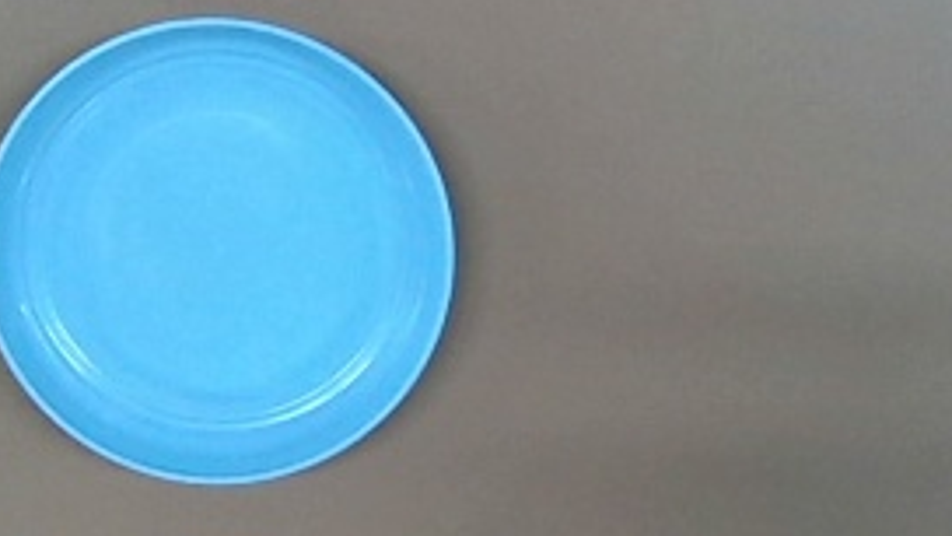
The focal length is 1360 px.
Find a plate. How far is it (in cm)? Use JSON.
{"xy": [218, 225], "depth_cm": 57.8}
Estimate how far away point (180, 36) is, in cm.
55.3
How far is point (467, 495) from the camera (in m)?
0.61
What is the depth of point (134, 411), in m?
0.59
